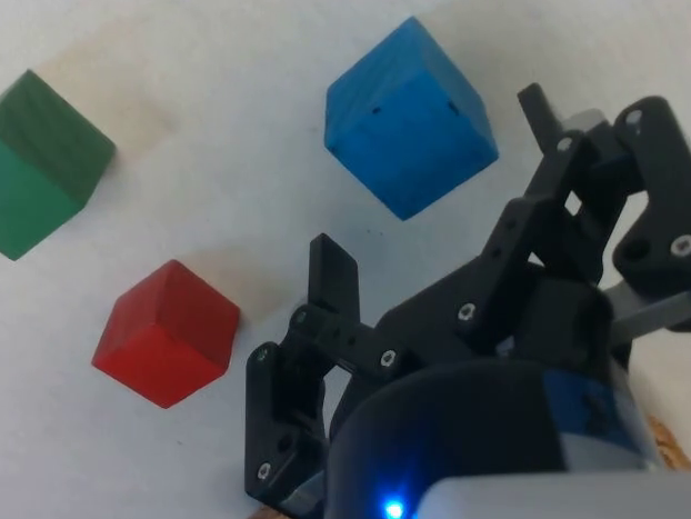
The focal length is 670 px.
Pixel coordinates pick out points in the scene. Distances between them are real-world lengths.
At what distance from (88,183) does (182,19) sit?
7.9 cm

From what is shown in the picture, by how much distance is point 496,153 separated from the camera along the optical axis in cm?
26.1

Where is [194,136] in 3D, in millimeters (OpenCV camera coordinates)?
(-70, -57, 315)

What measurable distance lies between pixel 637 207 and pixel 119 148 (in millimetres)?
253

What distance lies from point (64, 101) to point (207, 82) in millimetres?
65

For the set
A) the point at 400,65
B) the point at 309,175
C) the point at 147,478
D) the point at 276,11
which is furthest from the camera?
the point at 147,478

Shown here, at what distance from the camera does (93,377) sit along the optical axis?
0.428 m

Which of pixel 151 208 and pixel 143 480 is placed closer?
pixel 151 208

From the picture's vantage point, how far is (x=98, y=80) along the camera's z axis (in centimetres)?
29.9

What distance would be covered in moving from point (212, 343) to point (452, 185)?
0.157 m

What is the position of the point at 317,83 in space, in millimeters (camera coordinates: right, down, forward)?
(-12, -77, 297)

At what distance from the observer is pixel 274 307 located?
386 millimetres

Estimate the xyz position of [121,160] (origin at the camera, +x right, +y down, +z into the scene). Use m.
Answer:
(-0.106, -0.047, 0.325)

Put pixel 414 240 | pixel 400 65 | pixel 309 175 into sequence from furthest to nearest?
pixel 414 240
pixel 309 175
pixel 400 65

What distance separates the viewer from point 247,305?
1.265 feet

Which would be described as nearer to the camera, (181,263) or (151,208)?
(151,208)

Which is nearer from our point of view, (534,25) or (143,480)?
(534,25)

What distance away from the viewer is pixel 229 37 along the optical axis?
28.5cm

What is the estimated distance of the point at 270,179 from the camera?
32.9cm

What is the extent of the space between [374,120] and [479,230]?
0.117 m

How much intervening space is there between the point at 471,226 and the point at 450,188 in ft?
0.262

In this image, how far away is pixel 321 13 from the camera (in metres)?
0.277

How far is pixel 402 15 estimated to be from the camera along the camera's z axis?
277 millimetres
